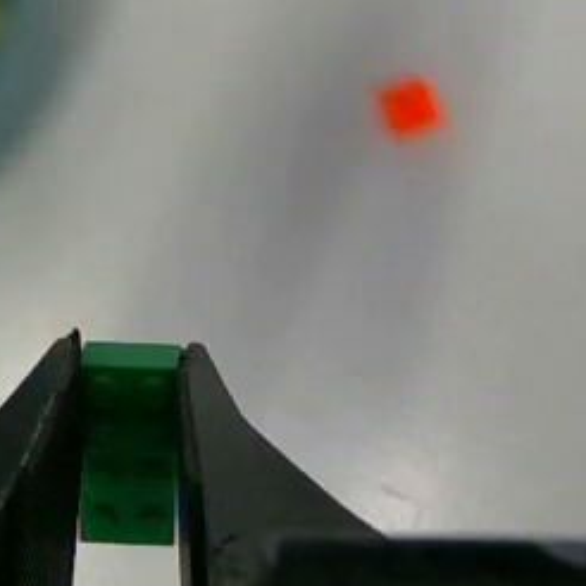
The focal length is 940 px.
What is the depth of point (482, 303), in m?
0.306
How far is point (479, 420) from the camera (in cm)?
30.5
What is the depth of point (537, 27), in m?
0.309
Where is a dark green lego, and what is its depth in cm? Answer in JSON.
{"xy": [132, 375], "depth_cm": 13.1}
